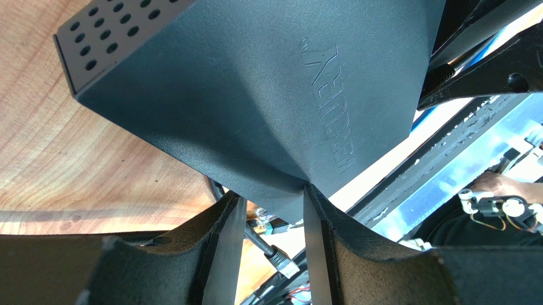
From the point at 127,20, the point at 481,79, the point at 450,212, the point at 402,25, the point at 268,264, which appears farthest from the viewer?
the point at 450,212

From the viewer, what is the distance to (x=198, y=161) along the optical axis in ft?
0.30

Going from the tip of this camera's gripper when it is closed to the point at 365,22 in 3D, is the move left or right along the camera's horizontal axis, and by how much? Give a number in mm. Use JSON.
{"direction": "right", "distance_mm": 29}

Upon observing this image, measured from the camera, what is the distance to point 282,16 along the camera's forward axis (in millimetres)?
69

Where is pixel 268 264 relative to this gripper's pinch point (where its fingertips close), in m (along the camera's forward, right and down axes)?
(0.162, -0.007, 0.105)

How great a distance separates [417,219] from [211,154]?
729 mm

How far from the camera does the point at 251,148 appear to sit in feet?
0.33

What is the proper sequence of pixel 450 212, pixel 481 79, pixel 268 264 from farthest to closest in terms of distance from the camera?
pixel 450 212, pixel 268 264, pixel 481 79

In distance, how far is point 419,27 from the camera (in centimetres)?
10.1

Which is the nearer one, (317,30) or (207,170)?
(317,30)

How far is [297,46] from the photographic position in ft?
0.26

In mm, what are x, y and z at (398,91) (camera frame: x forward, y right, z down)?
(128, 57, -30)

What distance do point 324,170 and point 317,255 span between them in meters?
0.07

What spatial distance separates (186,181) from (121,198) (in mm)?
29

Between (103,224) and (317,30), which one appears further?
(103,224)

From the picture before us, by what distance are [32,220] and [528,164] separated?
3.725 feet

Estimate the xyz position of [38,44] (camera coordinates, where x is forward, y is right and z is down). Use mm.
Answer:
(69, -60, -28)

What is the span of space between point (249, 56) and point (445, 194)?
0.71 m

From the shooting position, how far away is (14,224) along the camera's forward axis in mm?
102

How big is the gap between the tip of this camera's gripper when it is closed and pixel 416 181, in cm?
30.4

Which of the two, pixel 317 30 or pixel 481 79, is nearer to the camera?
pixel 317 30

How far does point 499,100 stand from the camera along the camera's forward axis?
1.074ft

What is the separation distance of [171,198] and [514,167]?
40.94 inches

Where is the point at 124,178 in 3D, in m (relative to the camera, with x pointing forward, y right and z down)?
(0.115, -0.063, 0.010)

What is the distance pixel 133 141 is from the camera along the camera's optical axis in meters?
0.10

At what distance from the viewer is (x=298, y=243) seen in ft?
1.03

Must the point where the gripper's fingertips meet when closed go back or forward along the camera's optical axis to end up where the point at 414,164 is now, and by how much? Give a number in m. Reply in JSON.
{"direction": "forward", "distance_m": 0.182}
